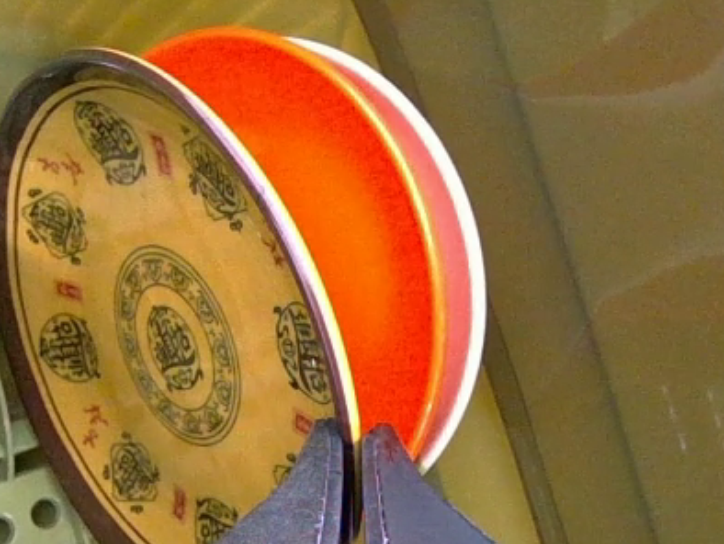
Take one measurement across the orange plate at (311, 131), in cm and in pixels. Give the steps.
Actual span: about 10.3 cm
Opposite edges: (228, 28), (439, 388)
Apparent span = sqrt((439 - 228)^2 + (388 - 28)^2) = 417 px
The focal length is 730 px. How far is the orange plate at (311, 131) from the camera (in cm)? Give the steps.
Depth = focal length * actual span / apparent span = 730 * 10.3 / 417 = 18.0 cm
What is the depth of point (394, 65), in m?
0.24
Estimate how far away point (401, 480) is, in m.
0.11
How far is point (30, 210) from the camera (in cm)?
18.9
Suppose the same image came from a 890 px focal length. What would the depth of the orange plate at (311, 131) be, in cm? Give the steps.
Depth = focal length * actual span / apparent span = 890 * 10.3 / 417 = 22.0 cm
